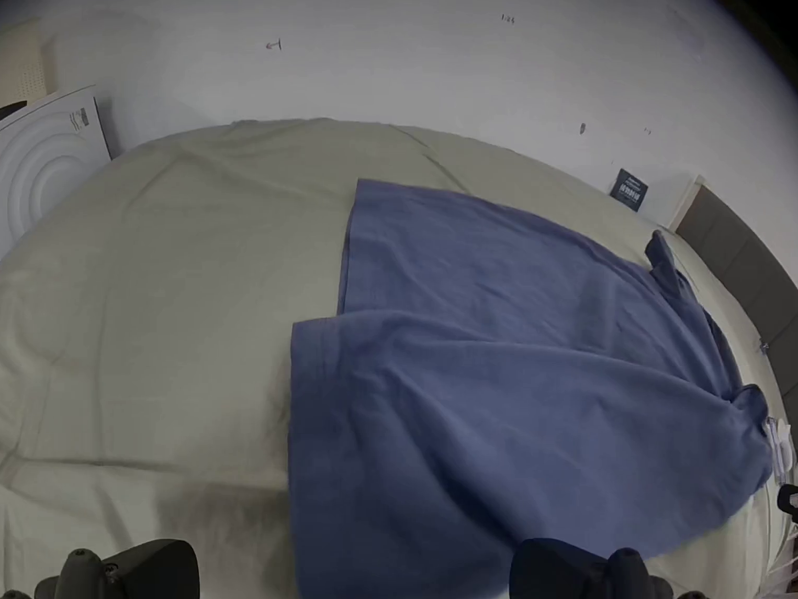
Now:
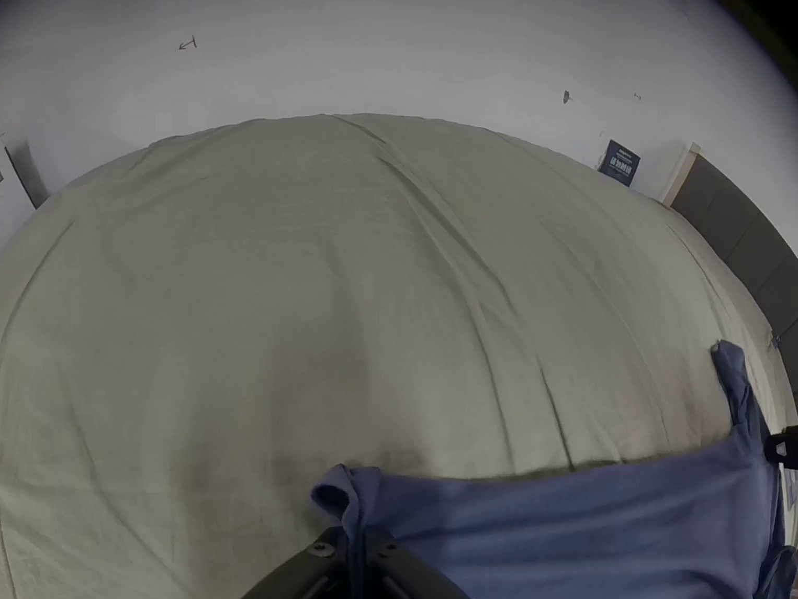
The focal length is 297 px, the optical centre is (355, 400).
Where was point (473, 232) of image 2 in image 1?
[482, 196]
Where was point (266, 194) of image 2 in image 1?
[350, 160]
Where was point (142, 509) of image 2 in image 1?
[278, 261]
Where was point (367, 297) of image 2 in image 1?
[417, 206]
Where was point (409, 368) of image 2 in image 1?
[440, 232]
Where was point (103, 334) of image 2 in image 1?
[243, 202]
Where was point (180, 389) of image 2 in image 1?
[309, 222]
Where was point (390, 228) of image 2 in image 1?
[430, 185]
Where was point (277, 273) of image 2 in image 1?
[365, 191]
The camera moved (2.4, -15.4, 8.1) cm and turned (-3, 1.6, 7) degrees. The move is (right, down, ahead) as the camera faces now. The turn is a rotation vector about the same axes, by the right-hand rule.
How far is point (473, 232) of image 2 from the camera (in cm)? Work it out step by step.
In image 1: (482, 196)
Lens distortion: too large to triangulate
Depth ≈ 20.0 cm
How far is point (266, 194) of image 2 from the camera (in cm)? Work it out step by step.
In image 1: (350, 160)
Lens distortion: too large to triangulate
Depth ≈ 22.0 cm
